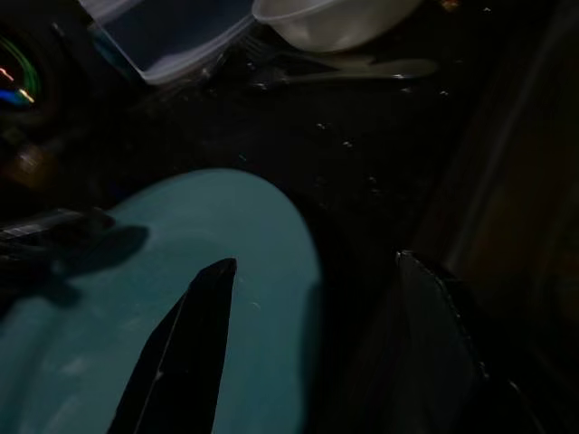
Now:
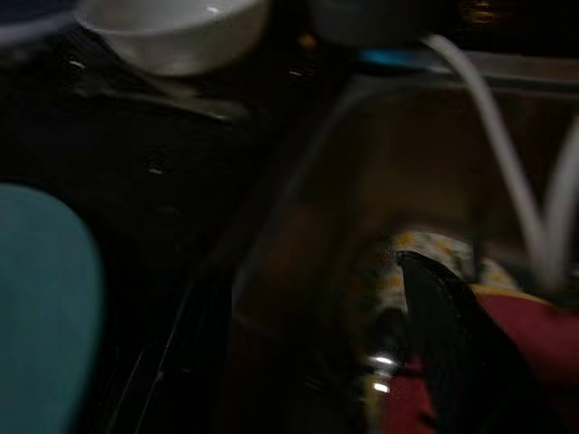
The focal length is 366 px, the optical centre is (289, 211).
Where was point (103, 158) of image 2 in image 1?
[292, 141]
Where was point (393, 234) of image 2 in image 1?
out of view
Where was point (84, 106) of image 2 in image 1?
[264, 99]
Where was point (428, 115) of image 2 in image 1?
out of view
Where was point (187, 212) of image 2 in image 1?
[391, 179]
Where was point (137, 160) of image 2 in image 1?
[325, 137]
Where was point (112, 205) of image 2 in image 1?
[311, 182]
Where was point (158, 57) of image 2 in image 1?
[331, 31]
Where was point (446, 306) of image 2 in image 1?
on the gripper
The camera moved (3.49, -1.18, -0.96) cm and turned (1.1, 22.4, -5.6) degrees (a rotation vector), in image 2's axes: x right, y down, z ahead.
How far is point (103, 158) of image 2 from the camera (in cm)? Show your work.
Match in image 1: (292, 141)
Lens distortion: small
With the camera's turn undone = (292, 141) rotated by (-1.1, -22.4, 5.6) degrees = (149, 137)
Parallax in x = 149 - 103 = 46 px
Pixels from centre = 149 - 289 = -140 px
Depth = (focal length · move right - pixels from centre · move ahead) / parallax = (366 · 3.49 - (-140) · (-0.96)) / 46 = (1277.34 - 134.4) / 46 = 1142.94 / 46 = 24.8 cm
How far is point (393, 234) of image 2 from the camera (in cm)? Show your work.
Match in image 1: out of view, so can't triangulate
Depth ≈ 41.2 cm
